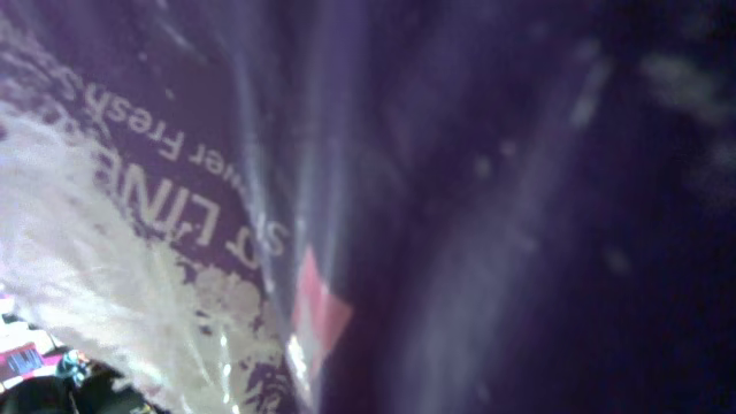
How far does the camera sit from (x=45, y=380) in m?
0.414

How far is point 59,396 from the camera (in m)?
0.401
